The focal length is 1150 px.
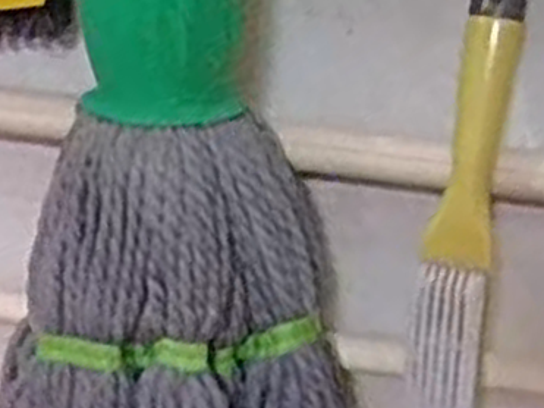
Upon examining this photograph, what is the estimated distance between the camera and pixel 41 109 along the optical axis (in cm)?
62.5

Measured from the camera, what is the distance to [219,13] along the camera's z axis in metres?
0.514

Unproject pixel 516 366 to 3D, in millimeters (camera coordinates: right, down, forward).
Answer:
(135, 90, 627)

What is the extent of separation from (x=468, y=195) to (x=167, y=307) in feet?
0.495

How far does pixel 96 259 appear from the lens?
0.538 m

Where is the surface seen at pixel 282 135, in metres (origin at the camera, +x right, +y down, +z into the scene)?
(0.006, -0.036, 0.610)

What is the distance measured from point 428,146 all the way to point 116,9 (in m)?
0.162

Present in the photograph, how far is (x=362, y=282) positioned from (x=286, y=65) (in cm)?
12.6

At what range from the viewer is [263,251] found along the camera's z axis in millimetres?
540

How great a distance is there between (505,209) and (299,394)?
0.473 feet

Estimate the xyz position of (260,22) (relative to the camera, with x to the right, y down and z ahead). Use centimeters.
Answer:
(-0.6, -9.3, 59.8)

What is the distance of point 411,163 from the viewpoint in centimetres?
56.6

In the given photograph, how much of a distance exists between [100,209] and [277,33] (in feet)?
0.452

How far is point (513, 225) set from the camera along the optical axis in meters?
0.598

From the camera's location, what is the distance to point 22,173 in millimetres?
676

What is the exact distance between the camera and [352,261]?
2.071 ft

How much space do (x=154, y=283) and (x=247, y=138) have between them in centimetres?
7.9

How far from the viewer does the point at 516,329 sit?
2.037ft
